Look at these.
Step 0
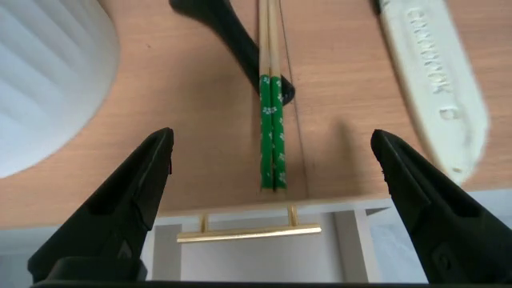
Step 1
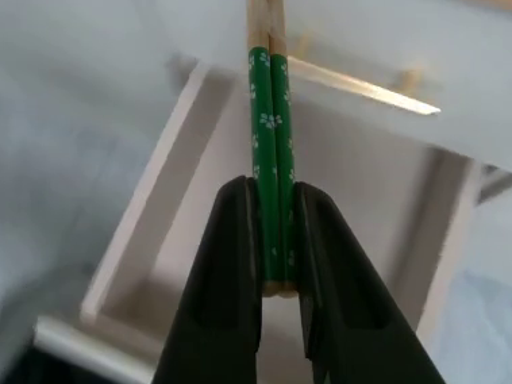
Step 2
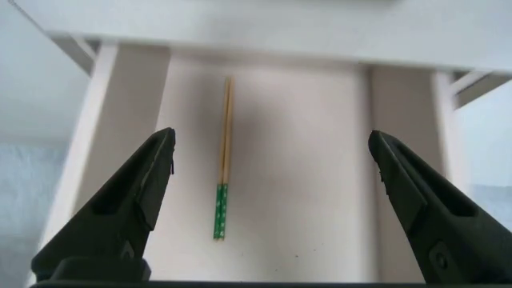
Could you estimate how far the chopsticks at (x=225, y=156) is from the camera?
About 14.6 in.

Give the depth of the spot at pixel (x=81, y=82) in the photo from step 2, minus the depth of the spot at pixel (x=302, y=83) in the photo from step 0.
4.6 in.

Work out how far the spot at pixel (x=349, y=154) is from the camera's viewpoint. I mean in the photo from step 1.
About 25.7 in.

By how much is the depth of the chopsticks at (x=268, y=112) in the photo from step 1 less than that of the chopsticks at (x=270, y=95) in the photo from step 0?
1.2 in.

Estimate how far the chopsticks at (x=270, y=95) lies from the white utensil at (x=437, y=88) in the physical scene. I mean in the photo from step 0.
About 4.2 in.

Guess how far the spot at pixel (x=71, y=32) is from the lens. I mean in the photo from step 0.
About 6.2 in.

